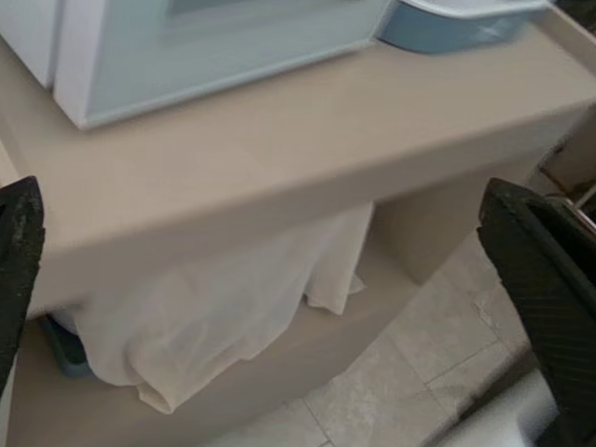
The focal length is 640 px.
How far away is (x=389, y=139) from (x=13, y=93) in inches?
13.88

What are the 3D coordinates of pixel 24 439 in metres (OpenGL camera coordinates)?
(-0.349, -0.276, -0.787)

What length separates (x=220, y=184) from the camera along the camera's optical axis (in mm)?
519

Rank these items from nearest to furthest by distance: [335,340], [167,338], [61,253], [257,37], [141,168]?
[61,253], [141,168], [257,37], [167,338], [335,340]

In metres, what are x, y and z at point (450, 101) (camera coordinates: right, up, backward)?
(0.165, 0.136, -0.746)

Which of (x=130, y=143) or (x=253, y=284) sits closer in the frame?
(x=130, y=143)

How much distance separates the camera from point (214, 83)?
0.567 metres

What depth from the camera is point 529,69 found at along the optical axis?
87.5 centimetres

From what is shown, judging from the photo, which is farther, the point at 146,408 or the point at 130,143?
the point at 146,408

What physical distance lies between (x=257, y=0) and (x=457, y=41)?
0.322 m

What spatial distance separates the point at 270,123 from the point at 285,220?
0.092 m

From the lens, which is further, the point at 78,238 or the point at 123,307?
the point at 123,307

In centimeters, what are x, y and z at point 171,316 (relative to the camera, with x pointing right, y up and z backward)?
(-17.2, -12.4, -85.9)

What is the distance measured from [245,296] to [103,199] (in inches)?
19.22

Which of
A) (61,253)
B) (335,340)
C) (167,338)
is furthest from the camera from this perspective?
(335,340)

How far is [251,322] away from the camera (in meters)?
0.963

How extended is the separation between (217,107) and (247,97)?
1.48 inches

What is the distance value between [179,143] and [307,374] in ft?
2.875

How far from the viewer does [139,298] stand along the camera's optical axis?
2.546 feet

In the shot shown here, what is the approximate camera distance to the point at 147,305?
0.810m

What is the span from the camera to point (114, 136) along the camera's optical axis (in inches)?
19.80

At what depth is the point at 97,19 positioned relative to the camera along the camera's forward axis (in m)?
0.415

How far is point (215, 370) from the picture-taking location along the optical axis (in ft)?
3.119
